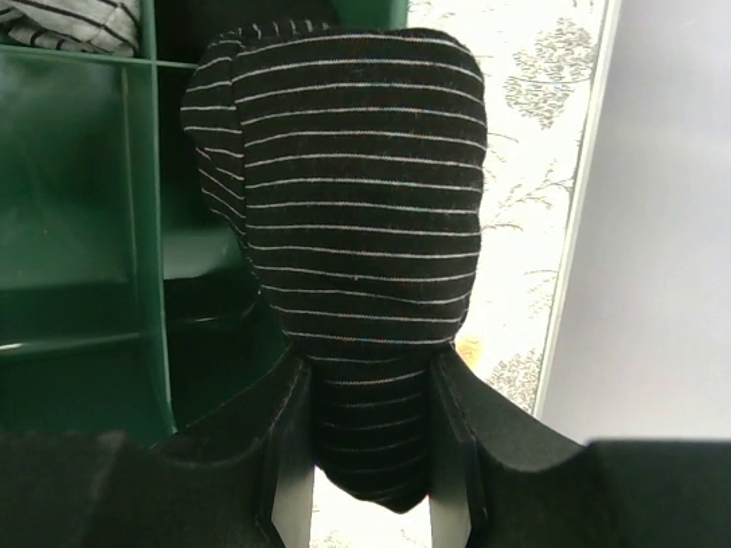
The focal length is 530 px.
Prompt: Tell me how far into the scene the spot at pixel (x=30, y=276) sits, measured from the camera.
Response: About 19.6 cm.

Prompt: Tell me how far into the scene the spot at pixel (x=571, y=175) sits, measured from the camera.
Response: About 32.2 cm.

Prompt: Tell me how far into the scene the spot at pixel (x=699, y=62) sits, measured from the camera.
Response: About 28.4 cm.

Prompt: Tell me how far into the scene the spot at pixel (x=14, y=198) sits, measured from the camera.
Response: About 18.6 cm.

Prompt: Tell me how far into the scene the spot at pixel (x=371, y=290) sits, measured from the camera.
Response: About 11.4 cm.

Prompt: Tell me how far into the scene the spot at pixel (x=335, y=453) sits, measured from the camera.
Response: About 12.0 cm.

